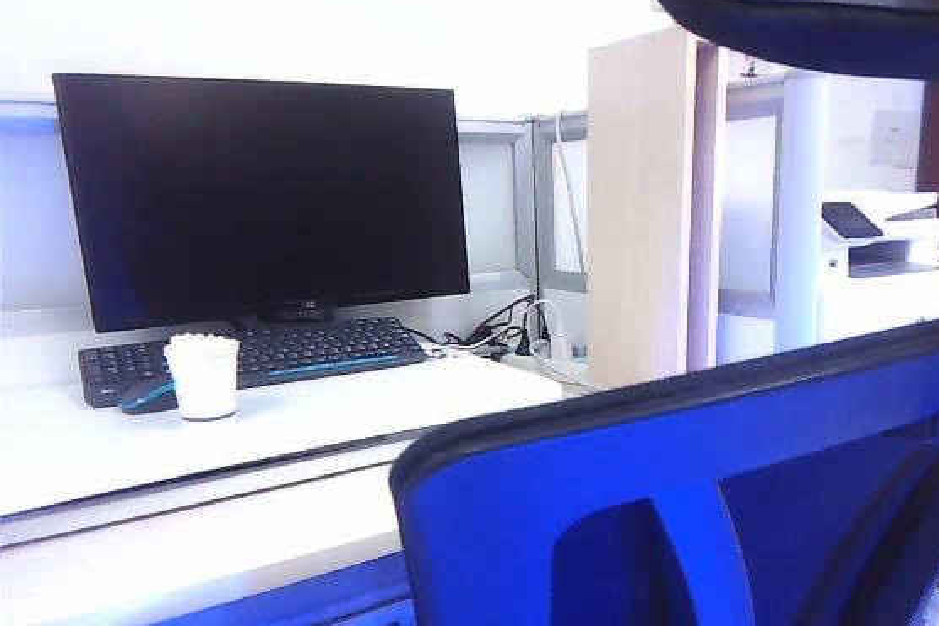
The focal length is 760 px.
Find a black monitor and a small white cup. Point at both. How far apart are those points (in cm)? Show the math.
Black monitor: at (255, 194), depth: about 115.0 cm
Small white cup: at (205, 377), depth: about 87.6 cm
Offset across the image: about 27.5 cm
Depth offset = 115.0 - 87.6 = 27.4 cm
Straight-line distance = sqrt(offset across the image^2 + depth offset^2) = sqrt(27.5^2 + 27.4^2) = 38.8 cm
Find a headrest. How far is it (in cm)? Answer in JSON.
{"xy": [862, 16], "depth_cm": 29.3}
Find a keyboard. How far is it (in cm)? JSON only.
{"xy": [255, 355], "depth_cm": 111.7}
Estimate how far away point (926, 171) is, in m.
2.274
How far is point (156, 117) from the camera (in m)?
1.076
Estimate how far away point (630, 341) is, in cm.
111.6
